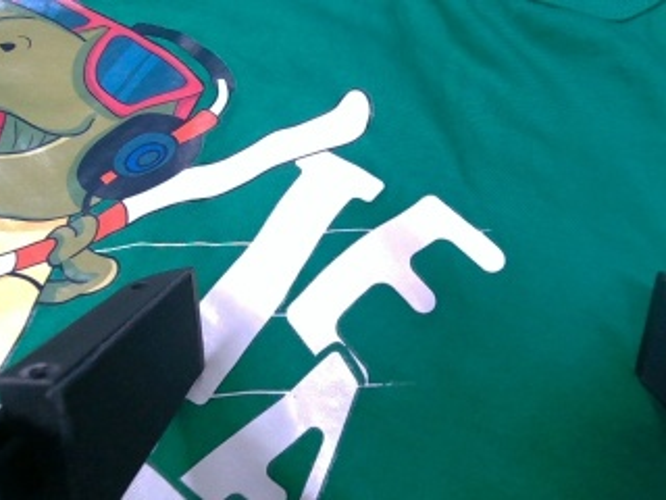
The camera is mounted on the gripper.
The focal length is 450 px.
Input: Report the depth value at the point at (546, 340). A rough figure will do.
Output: 93 mm
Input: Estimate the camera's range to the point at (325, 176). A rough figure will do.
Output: 118 mm
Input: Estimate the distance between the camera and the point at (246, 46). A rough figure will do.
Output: 142 mm
